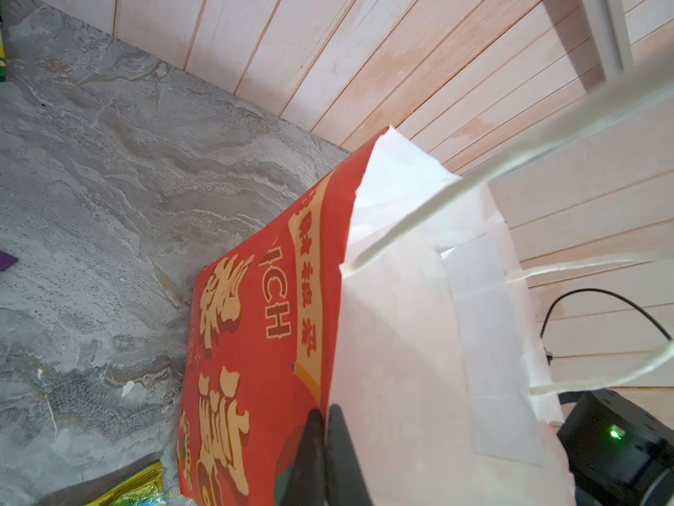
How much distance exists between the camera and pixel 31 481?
193 millimetres

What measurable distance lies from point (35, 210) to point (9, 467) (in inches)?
7.45

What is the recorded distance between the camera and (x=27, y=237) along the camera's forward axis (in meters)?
0.230

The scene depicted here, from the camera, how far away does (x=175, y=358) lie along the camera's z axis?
0.904 feet

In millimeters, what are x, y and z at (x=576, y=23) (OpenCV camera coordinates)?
(335, -300, 422)

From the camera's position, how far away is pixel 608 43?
0.394 metres

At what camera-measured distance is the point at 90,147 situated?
282 mm

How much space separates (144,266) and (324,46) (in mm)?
345

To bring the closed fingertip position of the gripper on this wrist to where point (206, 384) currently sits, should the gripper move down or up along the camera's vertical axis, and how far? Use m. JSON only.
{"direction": "down", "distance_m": 0.025}

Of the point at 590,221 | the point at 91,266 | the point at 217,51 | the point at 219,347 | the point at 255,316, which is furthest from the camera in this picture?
the point at 590,221

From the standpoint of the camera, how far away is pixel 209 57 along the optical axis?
37.5 cm

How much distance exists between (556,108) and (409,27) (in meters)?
0.368

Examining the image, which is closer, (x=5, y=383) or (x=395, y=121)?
(x=5, y=383)

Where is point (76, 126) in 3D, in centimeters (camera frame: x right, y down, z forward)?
(-26.5, -12.0, 27.9)

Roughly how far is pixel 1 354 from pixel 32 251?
0.079 m

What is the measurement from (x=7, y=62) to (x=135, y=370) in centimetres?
29.8

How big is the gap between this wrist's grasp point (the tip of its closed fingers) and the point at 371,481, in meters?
0.108

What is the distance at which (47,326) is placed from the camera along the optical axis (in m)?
0.222

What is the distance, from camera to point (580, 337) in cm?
55.6

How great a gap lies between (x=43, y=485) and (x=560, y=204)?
826mm

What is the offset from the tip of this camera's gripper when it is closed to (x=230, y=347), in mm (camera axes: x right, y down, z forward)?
(-52, -6, 55)

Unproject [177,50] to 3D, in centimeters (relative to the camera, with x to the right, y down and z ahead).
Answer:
(-20.5, -24.2, 36.1)

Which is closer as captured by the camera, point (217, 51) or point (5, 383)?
point (5, 383)

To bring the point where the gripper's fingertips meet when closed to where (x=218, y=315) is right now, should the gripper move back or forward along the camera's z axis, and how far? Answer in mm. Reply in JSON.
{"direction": "forward", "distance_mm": 80}

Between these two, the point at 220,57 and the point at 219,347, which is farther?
the point at 220,57

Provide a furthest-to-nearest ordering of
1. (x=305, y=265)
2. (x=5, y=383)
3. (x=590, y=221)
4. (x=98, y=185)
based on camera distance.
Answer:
(x=590, y=221), (x=98, y=185), (x=5, y=383), (x=305, y=265)

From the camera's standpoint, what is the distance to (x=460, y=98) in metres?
0.514
